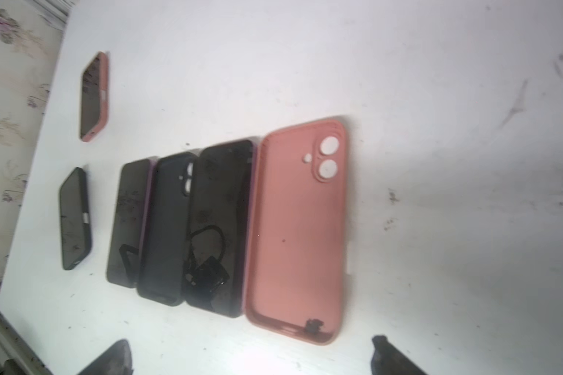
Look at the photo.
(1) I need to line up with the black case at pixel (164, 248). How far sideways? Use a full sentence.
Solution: Centering the tool tip on the black case at pixel (164, 248) calls for a sideways translation of 92 millimeters to the left.
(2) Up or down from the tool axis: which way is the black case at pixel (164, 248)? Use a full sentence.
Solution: In the gripper's frame, the vertical direction toward the black case at pixel (164, 248) is down.
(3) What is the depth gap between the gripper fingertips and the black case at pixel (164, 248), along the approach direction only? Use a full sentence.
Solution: The gripper's remaining advance to be level with the black case at pixel (164, 248) is 164 millimeters.
